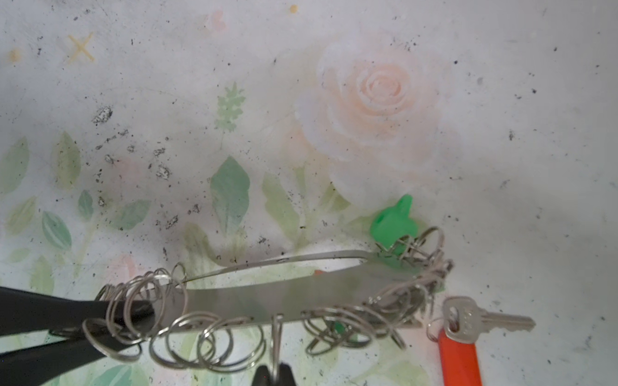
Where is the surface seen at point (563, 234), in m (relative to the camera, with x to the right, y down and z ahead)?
(0.158, 0.025, 0.216)

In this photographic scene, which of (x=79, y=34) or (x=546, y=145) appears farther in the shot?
(x=79, y=34)

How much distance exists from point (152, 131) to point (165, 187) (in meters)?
0.044

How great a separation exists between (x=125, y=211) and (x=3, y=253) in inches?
4.50

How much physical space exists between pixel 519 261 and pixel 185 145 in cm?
24.1

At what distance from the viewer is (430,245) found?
0.716 feet

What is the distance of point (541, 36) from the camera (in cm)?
22.9

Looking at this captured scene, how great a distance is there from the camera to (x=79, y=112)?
237 millimetres

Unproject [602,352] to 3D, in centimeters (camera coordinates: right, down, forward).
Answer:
(17.6, 9.1, 20.9)

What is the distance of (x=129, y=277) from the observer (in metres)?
0.222

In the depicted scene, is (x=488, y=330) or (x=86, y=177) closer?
(x=488, y=330)

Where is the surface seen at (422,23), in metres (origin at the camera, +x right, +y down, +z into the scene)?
(0.078, -0.110, 0.233)

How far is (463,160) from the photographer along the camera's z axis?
0.223 meters

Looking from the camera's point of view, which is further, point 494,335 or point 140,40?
point 140,40

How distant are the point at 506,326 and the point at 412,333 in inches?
2.23

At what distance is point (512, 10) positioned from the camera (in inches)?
9.12

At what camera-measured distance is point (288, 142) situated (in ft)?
0.749

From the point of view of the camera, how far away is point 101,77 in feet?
0.785

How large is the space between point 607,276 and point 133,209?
1.050ft

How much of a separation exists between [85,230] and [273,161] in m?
0.158

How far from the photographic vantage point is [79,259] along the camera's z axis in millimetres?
225
